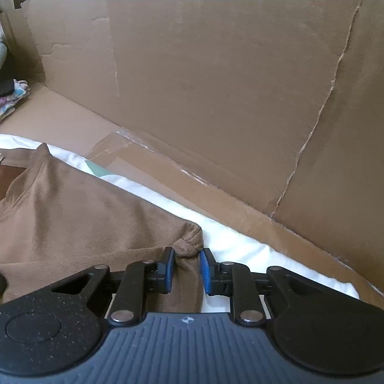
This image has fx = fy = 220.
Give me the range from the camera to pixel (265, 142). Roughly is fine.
Approx. 0.15 m.
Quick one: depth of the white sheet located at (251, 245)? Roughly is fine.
Approx. 0.17 m.
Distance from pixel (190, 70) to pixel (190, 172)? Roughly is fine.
Approx. 0.11 m.
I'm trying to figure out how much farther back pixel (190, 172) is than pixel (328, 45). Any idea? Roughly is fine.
Approx. 0.15 m.
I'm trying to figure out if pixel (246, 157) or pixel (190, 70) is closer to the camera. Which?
Pixel (190, 70).
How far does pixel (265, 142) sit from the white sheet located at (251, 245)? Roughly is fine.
Approx. 0.08 m.
